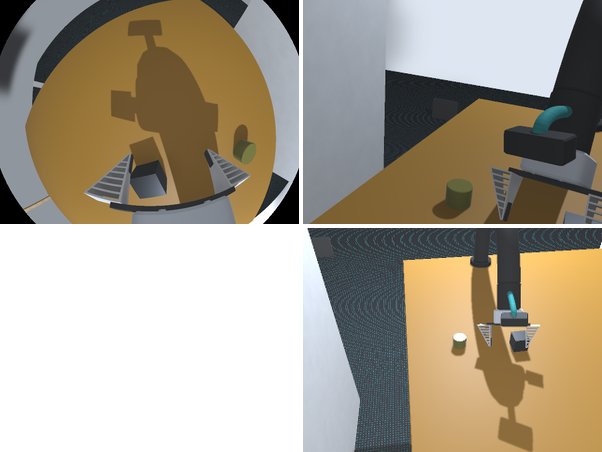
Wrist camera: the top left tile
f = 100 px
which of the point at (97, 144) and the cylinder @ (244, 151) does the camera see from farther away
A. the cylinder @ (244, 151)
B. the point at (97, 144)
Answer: B
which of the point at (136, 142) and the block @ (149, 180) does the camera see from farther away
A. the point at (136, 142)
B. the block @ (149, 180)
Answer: A
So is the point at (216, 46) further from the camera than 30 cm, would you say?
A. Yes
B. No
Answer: B
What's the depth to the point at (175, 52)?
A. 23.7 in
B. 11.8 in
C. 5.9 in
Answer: C
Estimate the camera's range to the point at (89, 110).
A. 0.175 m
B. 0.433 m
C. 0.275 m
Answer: A
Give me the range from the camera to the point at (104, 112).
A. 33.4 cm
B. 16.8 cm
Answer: B
